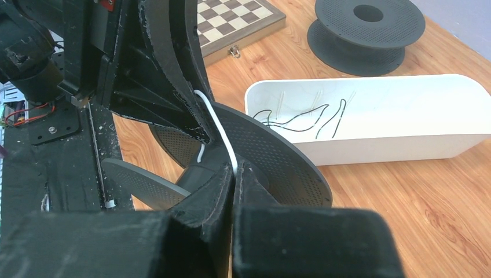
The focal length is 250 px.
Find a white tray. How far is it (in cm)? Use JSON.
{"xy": [416, 118], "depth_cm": 41.1}
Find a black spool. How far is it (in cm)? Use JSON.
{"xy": [362, 32], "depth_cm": 42.7}
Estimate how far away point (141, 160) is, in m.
0.37
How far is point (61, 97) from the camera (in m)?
0.41
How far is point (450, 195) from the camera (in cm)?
34.6
